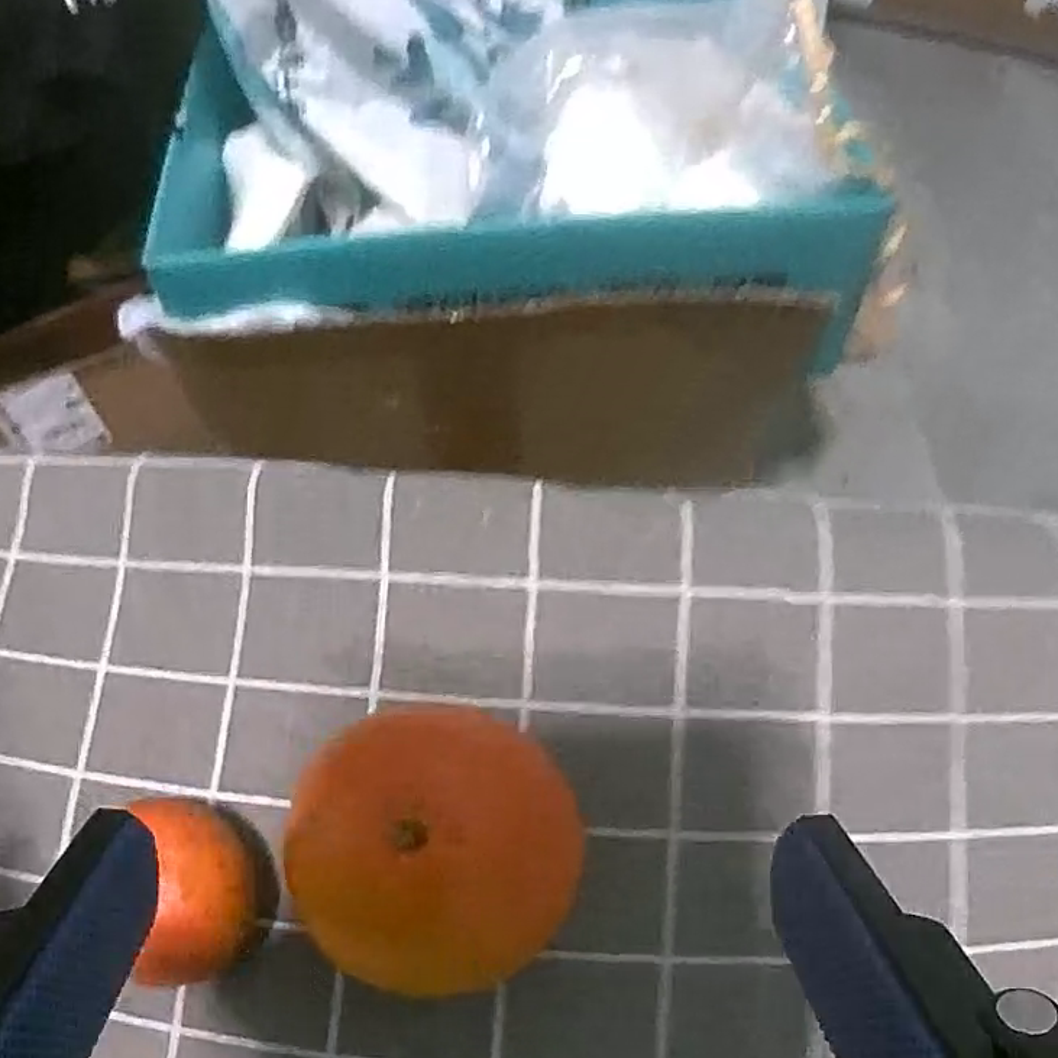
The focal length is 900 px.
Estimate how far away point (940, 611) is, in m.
0.22
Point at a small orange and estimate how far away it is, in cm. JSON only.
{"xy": [201, 925], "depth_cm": 18.3}
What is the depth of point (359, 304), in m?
0.39
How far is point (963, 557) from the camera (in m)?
0.23
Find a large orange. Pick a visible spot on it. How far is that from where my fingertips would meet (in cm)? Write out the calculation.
Where the fingertips would meet: pixel (473, 838), depth ≈ 12.9 cm
Large orange: pixel (434, 834), depth ≈ 17.1 cm
Forward = object depth - fingertip depth = 17.1 - 12.9 = 4.2 cm
Right of the fingertips ≈ -0.7 cm
Down from the fingertips ≈ 1.1 cm
Straight-line distance = sqrt(forward^2 + right^2 + down^2) = sqrt(4.2^2 + (-0.7)^2 + 1.1^2) = 4.4 cm
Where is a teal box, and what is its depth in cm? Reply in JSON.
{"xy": [821, 246], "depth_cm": 36.5}
